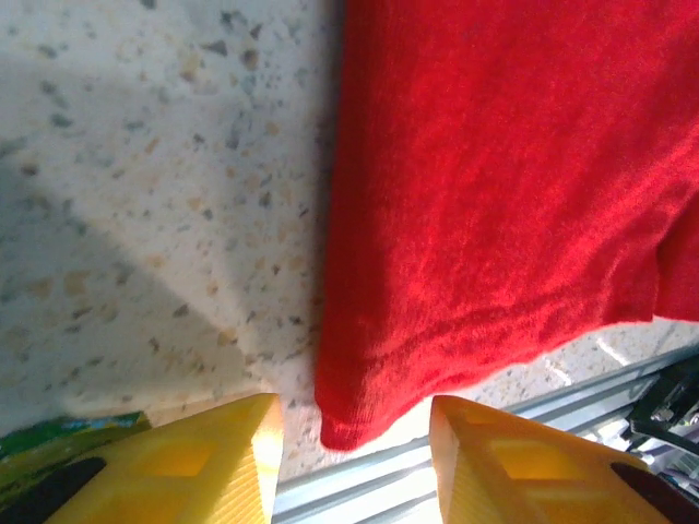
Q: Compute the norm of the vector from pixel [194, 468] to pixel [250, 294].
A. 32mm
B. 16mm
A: A. 32mm
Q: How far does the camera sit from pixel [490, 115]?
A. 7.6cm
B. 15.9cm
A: A. 7.6cm
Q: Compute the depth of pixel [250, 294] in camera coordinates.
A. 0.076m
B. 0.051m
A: A. 0.076m
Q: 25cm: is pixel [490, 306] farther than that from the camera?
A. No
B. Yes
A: A. No
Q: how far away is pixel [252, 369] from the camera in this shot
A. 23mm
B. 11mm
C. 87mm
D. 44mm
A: C. 87mm
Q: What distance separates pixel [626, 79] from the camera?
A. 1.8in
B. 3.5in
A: B. 3.5in
